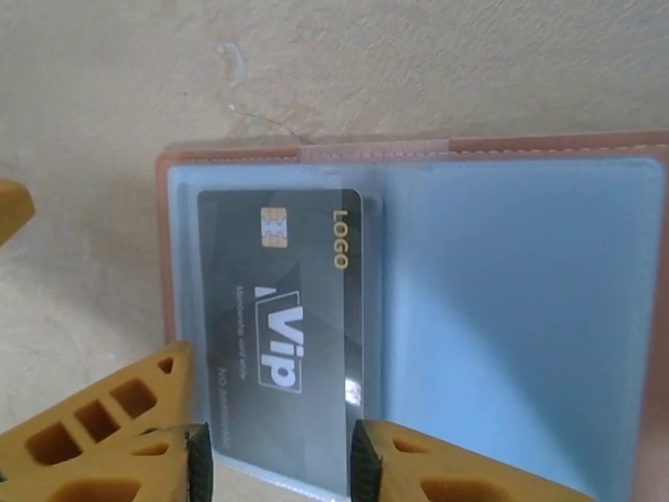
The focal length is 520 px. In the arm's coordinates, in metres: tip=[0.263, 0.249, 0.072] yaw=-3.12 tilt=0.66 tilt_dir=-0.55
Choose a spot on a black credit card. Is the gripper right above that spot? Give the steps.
Black credit card: at (279, 251)
Going straight down, the gripper lands at: (401, 356)
Gap right in the picture ≈ -0.031 m
Gap up in the picture ≈ 0.029 m
Picture right, in the arm's axes = (cos(yaw), sin(yaw)) = (cos(-3.12), sin(-3.12)) = (-1.000, -0.022)
Picture up, in the arm's axes = (-sin(yaw), cos(yaw)) = (0.022, -1.000)
Move = gap right × picture right + gap up × picture up = -0.031 × (-1.000, -0.022) + 0.029 × (0.022, -1.000) = (0.032, -0.028) m
New position = tip + move = (0.263, 0.249) + (0.032, -0.028) = (0.295, 0.221) m
Distance to move = √(0.032² + (-0.028)²) = 0.043 m
Lined up (within 0.02 m)? 0.043 ≥ 0.02, so no
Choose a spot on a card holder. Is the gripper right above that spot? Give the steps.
Card holder: at (508, 273)
Going straight down, the gripper lands at: (401, 356)
Gap right in the picture ≈ 0.026 m
Gap up in the picture ≈ 0.025 m
Picture right, in the arm's axes = (cos(yaw), sin(yaw)) = (cos(-3.12), sin(-3.12)) = (-1.000, -0.022)
Picture up, in the arm's axes = (-sin(yaw), cos(yaw)) = (0.022, -1.000)
Move = gap right × picture right + gap up × picture up = 0.026 × (-1.000, -0.022) + 0.025 × (0.022, -1.000) = (-0.025, -0.026) m
New position = tip + move = (0.263, 0.249) + (-0.025, -0.026) = (0.238, 0.223) m
Distance to move = √((-0.025)² + (-0.026)²) = 0.036 m
Lined up (within 0.02 m)? 0.036 ≥ 0.02, so no
